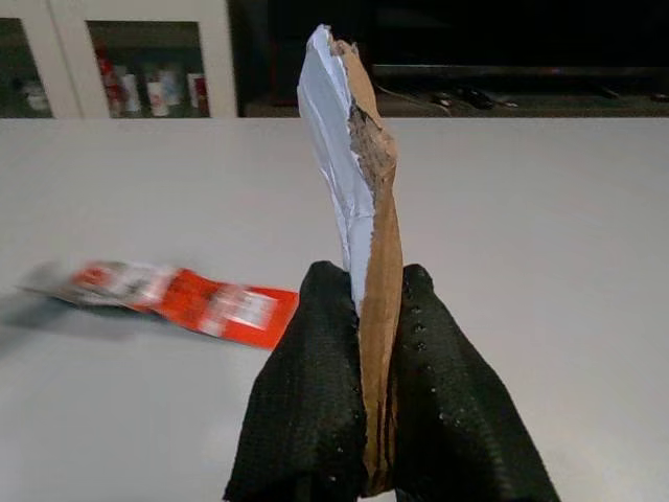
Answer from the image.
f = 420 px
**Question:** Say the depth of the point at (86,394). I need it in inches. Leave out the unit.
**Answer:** 8.0

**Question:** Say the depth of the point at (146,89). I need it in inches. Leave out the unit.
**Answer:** 38.4

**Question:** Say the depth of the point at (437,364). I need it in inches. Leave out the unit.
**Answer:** 2.4

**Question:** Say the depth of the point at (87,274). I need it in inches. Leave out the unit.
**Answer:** 10.9

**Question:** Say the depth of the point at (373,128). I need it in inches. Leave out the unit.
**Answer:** 3.3

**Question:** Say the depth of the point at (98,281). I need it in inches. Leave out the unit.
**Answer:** 10.7

